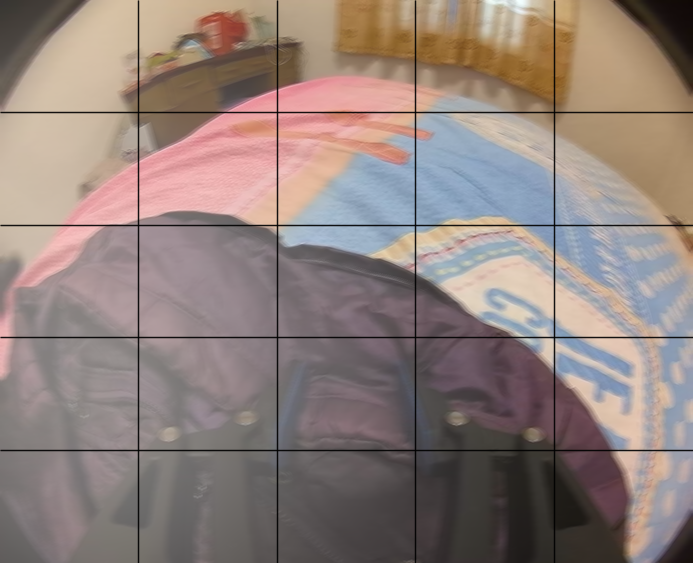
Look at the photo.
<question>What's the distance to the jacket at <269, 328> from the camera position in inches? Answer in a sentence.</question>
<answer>I'd estimate 4.9 inches.</answer>
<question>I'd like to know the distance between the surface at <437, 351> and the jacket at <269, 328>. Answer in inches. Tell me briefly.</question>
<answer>3.1 inches or so.</answer>
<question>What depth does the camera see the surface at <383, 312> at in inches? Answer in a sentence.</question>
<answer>It's 4.9 inches away.</answer>
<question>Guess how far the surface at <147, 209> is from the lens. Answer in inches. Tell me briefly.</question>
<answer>About 8.3 inches.</answer>
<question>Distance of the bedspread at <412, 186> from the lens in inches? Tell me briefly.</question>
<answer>Roughly 8.9 inches.</answer>
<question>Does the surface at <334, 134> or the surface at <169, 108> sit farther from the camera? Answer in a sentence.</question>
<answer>The surface at <169, 108> is deeper.</answer>
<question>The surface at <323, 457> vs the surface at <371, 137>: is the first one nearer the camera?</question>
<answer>Yes.</answer>
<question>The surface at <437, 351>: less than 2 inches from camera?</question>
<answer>No.</answer>
